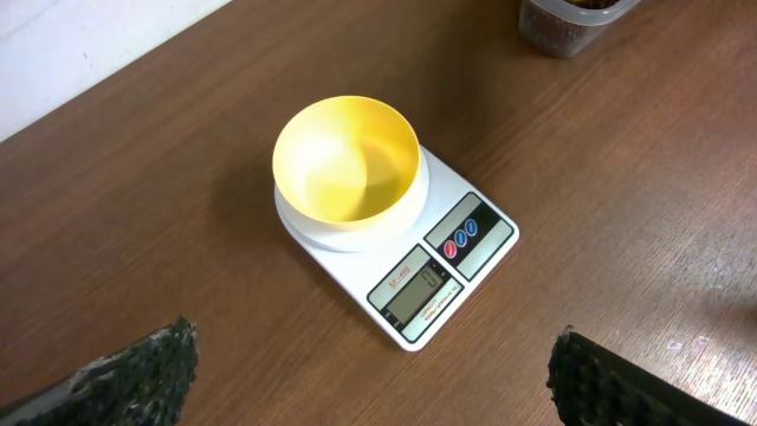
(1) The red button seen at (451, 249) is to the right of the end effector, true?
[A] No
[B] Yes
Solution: B
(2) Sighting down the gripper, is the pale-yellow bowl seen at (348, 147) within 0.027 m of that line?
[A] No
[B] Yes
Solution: A
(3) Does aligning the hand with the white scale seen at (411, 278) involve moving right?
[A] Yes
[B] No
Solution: A
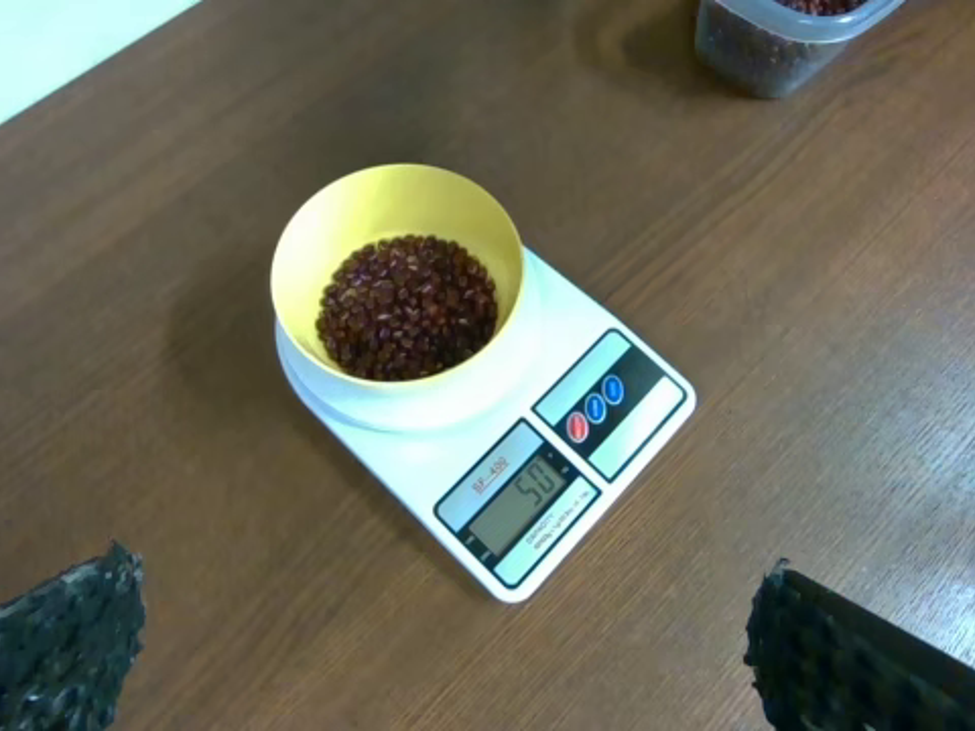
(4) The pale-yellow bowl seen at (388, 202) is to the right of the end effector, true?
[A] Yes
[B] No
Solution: B
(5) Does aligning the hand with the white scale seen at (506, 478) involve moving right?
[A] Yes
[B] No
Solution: A
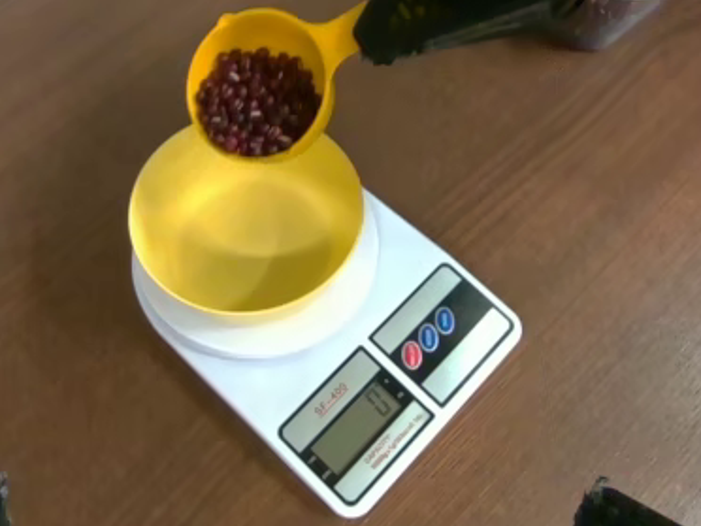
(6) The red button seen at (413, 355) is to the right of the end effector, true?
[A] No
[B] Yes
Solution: B
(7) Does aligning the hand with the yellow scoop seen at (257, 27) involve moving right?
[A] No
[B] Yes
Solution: A
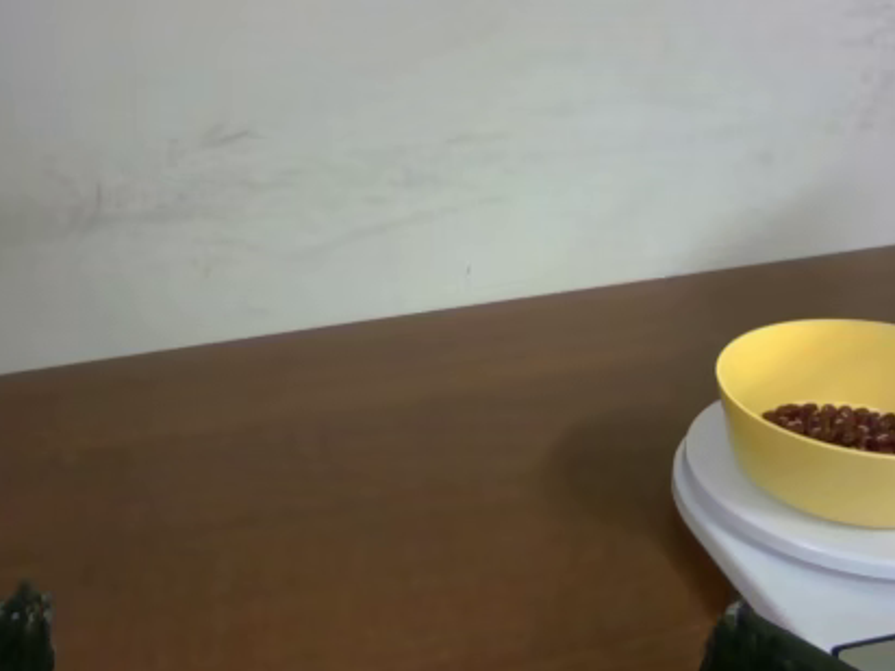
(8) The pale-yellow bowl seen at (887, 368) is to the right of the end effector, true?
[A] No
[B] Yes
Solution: B
